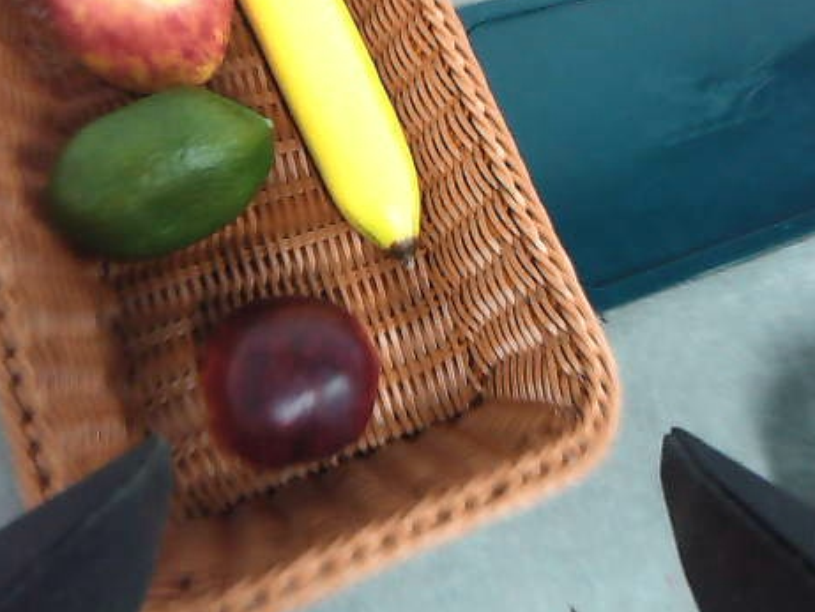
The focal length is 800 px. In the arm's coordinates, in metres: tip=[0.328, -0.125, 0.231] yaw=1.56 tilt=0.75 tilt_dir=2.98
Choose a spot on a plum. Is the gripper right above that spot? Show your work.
Plum: at (290, 381)
Where the gripper would land: (358, 524)
Offset right in the image ~ -0.023 m
Offset up in the image ~ 0.044 m
Image right, in the arm's axes = (cos(yaw), sin(yaw)) = (cos(1.56), sin(1.56)) = (0.011, 1.000)
Image up, in the arm's axes = (-sin(yaw), cos(yaw)) = (-1.000, 0.011)
Move = offset right * image right + offset up * image up = -0.023 * (0.011, 1.000) + 0.044 * (-1.000, 0.011) = (-0.044, -0.023) m
Target = tip + move = (0.328, -0.125) + (-0.044, -0.023) = (0.284, -0.148) m
Length of the move = sqrt((-0.044)**2 + (-0.023)**2) = 0.050 m
Lined up (within 0.02 m)? 0.050 >= 0.02, so no
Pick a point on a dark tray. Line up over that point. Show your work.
Dark tray: at (706, 103)
Where the gripper would land: (358, 524)
Offset right in the image ~ 0.175 m
Offset up in the image ~ 0.209 m
Image right, in the arm's axes = (cos(yaw), sin(yaw)) = (cos(1.56), sin(1.56)) = (0.011, 1.000)
Image up, in the arm's axes = (-sin(yaw), cos(yaw)) = (-1.000, 0.011)
Move = offset right * image right + offset up * image up = 0.175 * (0.011, 1.000) + 0.209 * (-1.000, 0.011) = (-0.207, 0.177) m
Target = tip + move = (0.328, -0.125) + (-0.207, 0.177) = (0.121, 0.052) m
Length of the move = sqrt((-0.207)**2 + 0.177**2) = 0.272 m
Already lined up (within 0.02 m)? 0.272 >= 0.02, so no
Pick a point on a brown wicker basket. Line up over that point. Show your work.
Brown wicker basket: at (529, 352)
Where the gripper would land: (358, 524)
Offset right in the image ~ 0.066 m
Offset up in the image ~ 0.066 m
Image right, in the arm's axes = (cos(yaw), sin(yaw)) = (cos(1.56), sin(1.56)) = (0.011, 1.000)
Image up, in the arm's axes = (-sin(yaw), cos(yaw)) = (-1.000, 0.011)
Move = offset right * image right + offset up * image up = 0.066 * (0.011, 1.000) + 0.066 * (-1.000, 0.011) = (-0.065, 0.067) m
Target = tip + move = (0.328, -0.125) + (-0.065, 0.067) = (0.263, -0.058) m
Length of the move = sqrt((-0.065)**2 + 0.067**2) = 0.093 m
Already lined up (within 0.02 m)? 0.093 >= 0.02, so no
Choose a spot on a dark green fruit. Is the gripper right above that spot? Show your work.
Dark green fruit: at (159, 170)
Where the gripper would land: (358, 524)
Offset right in the image ~ -0.073 m
Offset up in the image ~ 0.117 m
Image right, in the arm's axes = (cos(yaw), sin(yaw)) = (cos(1.56), sin(1.56)) = (0.011, 1.000)
Image up, in the arm's axes = (-sin(yaw), cos(yaw)) = (-1.000, 0.011)
Move = offset right * image right + offset up * image up = -0.073 * (0.011, 1.000) + 0.117 * (-1.000, 0.011) = (-0.118, -0.072) m
Target = tip + move = (0.328, -0.125) + (-0.118, -0.072) = (0.210, -0.197) m
Length of the move = sqrt((-0.118)**2 + (-0.072)**2) = 0.138 m
Lined up (within 0.02 m)? 0.138 >= 0.02, so no
